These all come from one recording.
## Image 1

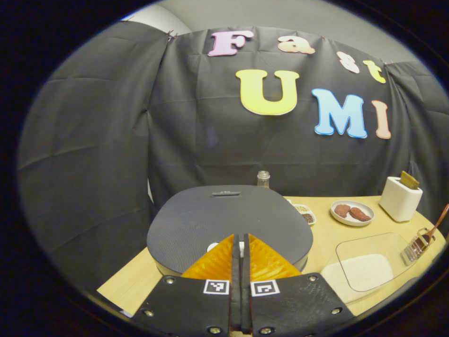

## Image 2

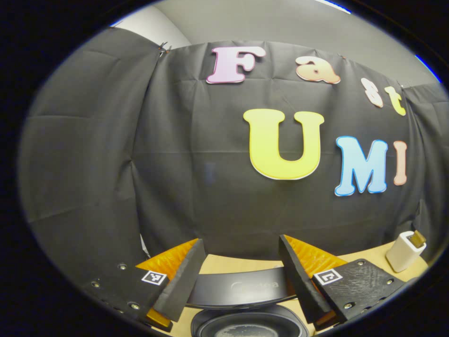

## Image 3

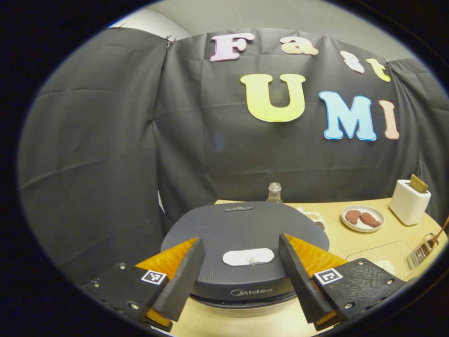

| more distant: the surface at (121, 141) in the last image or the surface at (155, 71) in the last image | the surface at (155, 71) in the last image |
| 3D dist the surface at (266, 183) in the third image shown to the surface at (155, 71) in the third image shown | 1.119 m |
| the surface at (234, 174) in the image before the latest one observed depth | 0.608 m |
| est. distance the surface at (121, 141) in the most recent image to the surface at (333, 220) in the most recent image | 1.070 m |
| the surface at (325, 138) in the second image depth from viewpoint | 0.551 m |
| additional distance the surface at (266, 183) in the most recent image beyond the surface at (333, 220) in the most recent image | 0.323 m |
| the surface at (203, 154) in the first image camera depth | 0.813 m |
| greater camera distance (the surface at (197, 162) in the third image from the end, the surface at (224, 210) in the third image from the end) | the surface at (197, 162) in the third image from the end |
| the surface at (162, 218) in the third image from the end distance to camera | 0.184 m |
